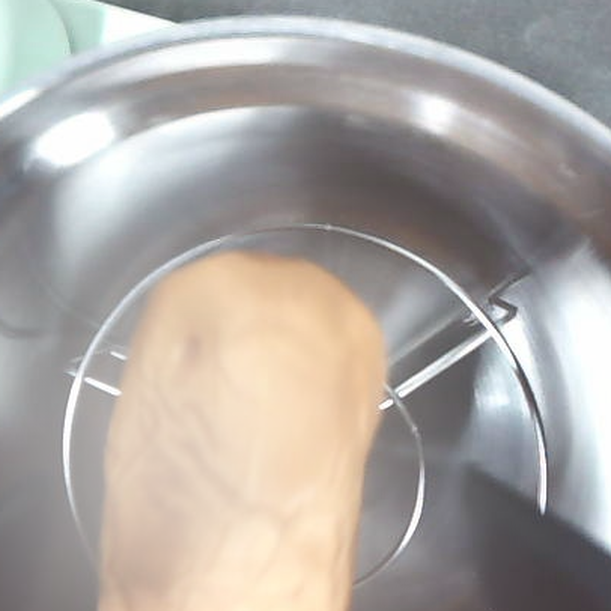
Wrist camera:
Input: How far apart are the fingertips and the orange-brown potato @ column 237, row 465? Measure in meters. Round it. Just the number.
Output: 0.02
